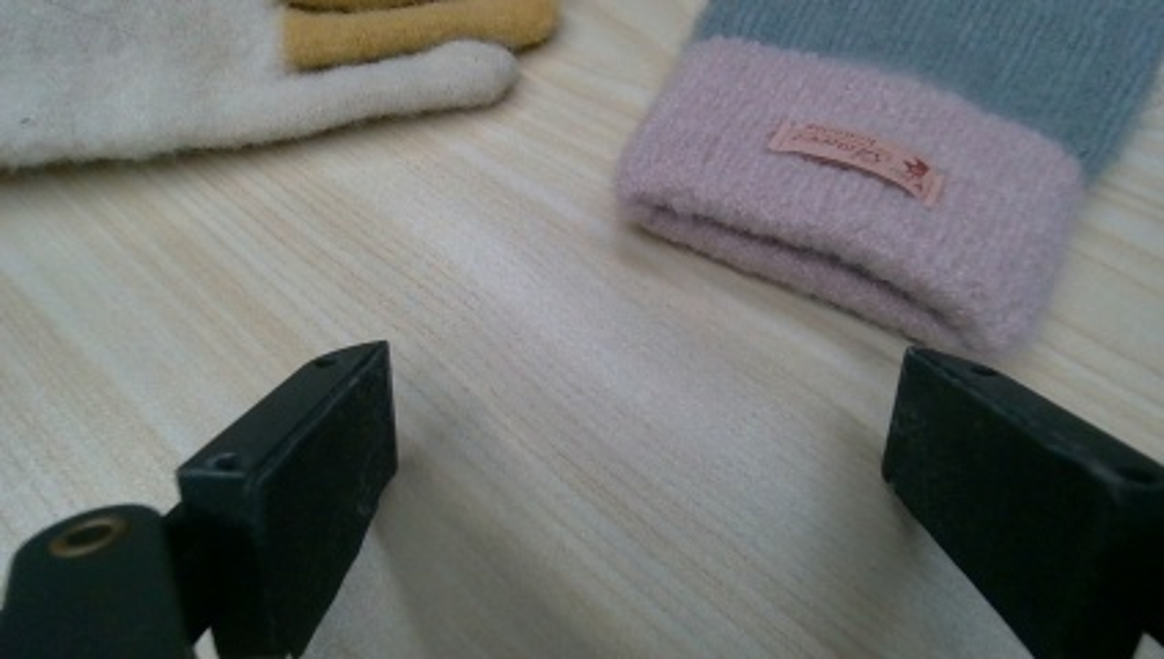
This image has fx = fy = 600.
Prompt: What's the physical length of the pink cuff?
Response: Roughly 79 mm at its longest.

